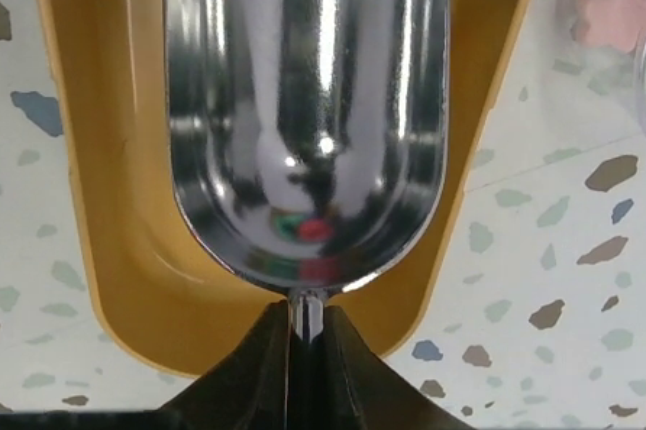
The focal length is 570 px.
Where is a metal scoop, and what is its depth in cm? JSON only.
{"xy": [307, 5], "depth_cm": 11.2}
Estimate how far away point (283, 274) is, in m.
0.125
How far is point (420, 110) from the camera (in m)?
0.126
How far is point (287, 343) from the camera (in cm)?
11.4
